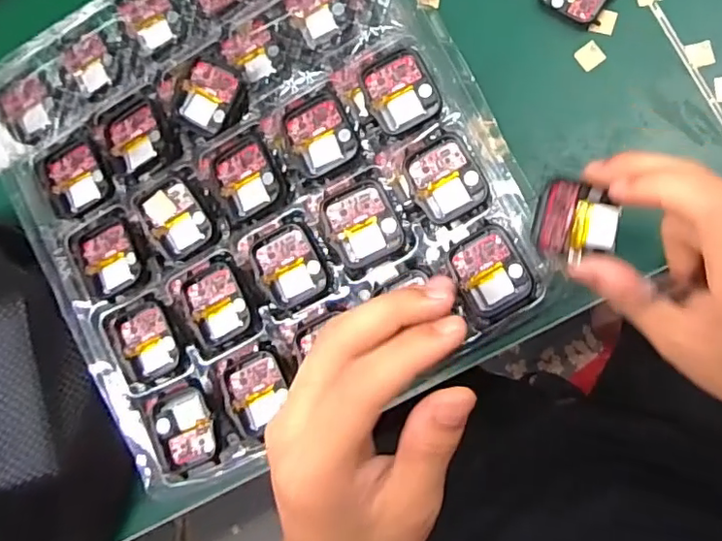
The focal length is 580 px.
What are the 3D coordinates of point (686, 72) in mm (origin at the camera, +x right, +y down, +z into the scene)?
(202, -123, 321)

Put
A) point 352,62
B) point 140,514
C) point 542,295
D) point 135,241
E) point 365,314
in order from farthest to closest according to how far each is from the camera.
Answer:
point 140,514 → point 135,241 → point 352,62 → point 542,295 → point 365,314

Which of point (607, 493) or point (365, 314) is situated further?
point (607, 493)

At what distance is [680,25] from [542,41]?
0.088 meters

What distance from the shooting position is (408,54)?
31.5 centimetres

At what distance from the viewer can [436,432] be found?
0.231 meters

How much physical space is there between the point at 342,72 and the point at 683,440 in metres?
0.415

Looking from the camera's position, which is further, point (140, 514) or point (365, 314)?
point (140, 514)

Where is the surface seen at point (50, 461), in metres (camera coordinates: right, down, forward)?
(-0.191, 0.120, 0.445)

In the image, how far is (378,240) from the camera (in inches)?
12.86

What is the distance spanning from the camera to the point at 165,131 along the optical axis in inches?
14.53

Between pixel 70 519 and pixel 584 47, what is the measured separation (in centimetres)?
46.1

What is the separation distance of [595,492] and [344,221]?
291 millimetres

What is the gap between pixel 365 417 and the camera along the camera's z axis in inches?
8.86

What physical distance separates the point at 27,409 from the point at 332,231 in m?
0.252

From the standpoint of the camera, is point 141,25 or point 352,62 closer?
point 352,62

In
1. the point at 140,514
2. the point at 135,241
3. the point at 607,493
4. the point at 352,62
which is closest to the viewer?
the point at 352,62

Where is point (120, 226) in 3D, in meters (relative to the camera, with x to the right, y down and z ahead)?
(-0.137, -0.029, 0.385)

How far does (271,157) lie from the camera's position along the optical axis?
0.345 m

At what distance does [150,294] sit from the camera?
38.0cm

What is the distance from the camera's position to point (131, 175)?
376 millimetres

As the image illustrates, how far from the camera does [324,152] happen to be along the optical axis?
0.334m

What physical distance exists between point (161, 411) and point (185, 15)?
0.237 m
